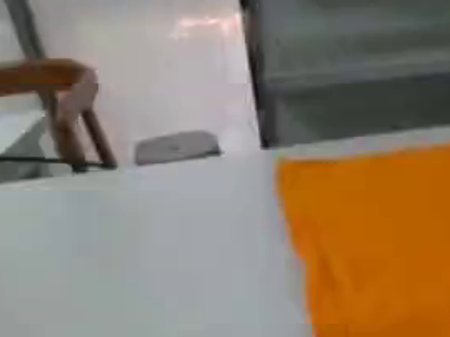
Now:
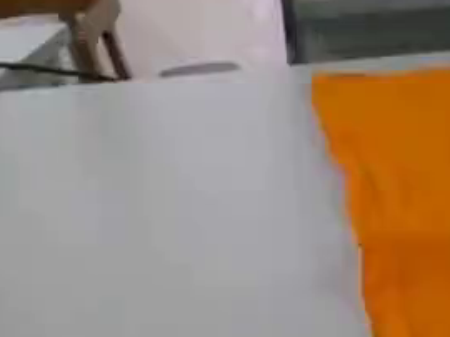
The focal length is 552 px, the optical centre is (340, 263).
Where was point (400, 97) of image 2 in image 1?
[357, 182]
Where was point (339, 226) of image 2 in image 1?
[298, 314]
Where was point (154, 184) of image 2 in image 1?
[129, 277]
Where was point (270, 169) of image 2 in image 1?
[237, 258]
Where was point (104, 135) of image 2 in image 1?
[82, 229]
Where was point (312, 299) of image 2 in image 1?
out of view
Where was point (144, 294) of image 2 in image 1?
out of view
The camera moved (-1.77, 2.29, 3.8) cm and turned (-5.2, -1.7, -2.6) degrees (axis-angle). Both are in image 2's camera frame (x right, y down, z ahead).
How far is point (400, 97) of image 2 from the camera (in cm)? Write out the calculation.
Match in image 1: (357, 182)
Lens distortion: small
With the camera's turn undone = (357, 182) rotated by (5.2, 1.7, 2.6) degrees = (379, 131)
Parallax in y = 131 - 97 = 34 px
Pixels from centre = 131 - 263 = -132 px
Depth = (focal length * move down - pixels from centre * move ahead) / parallax = (552 * 2.29 - (-132) * 3.8) / 34 = (1264.08 - (-501.6)) / 34 = 1765.68 / 34 = 51.9 cm
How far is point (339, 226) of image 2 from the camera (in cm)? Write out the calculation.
Match in image 1: (298, 314)
Lens distortion: small
With the camera's turn undone = (298, 314) rotated by (5.2, 1.7, 2.6) degrees = (313, 262)
Parallax in y = 262 - 226 = 36 px
Pixels from centre = 262 - 263 = -1 px
Depth = (focal length * move down - pixels from centre * move ahead) / parallax = (552 * 2.29 - (-1) * 3.8) / 36 = (1264.08 - (-3.8)) / 36 = 1267.88 / 36 = 35.2 cm
